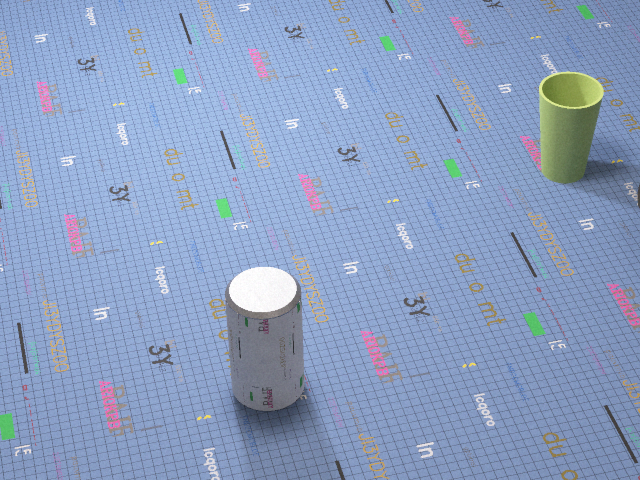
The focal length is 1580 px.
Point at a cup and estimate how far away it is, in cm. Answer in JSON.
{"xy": [567, 124], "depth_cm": 159.6}
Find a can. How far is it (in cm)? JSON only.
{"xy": [265, 338], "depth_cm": 134.9}
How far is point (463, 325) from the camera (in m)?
1.494
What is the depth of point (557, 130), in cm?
160.6
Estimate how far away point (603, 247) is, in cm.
157.6
